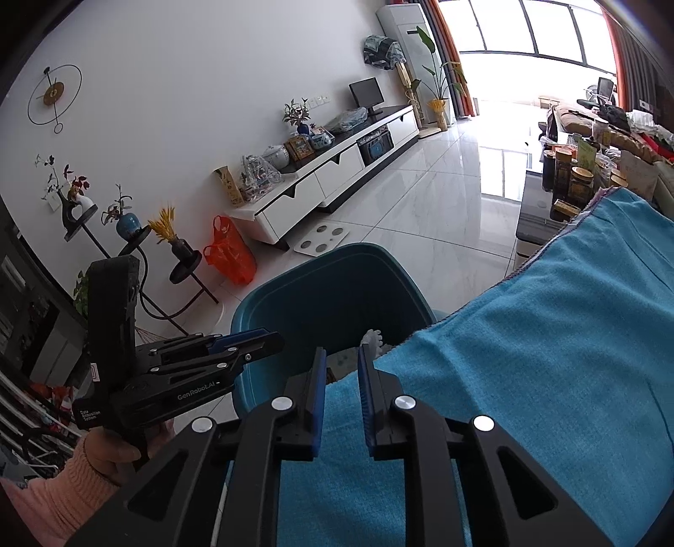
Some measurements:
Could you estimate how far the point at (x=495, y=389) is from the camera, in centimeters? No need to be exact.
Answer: 11 cm
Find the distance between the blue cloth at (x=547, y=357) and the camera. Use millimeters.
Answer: 102 mm
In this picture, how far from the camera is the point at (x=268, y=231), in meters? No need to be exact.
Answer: 1.46 m
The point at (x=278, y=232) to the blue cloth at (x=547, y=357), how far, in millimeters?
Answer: 1536 mm
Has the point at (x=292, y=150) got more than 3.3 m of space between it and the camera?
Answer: No
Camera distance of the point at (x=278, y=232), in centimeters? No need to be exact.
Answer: 151 cm
